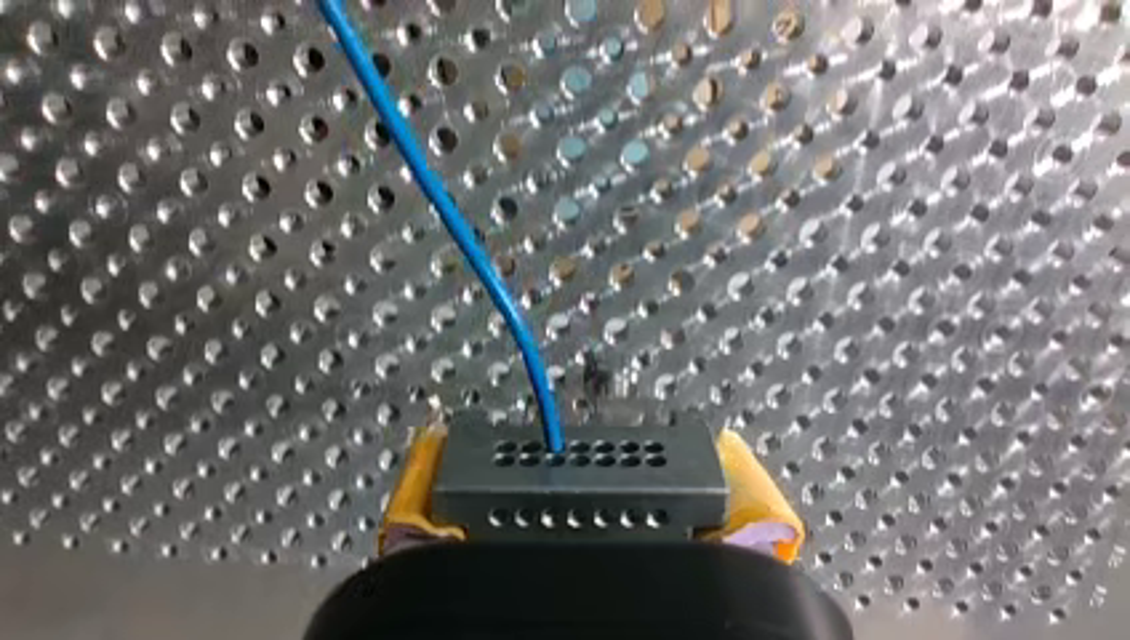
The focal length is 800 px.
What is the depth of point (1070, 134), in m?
0.246
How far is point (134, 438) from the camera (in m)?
0.305
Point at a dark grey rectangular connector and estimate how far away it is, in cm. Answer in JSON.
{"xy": [632, 484], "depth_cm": 11.2}
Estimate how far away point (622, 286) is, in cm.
27.3
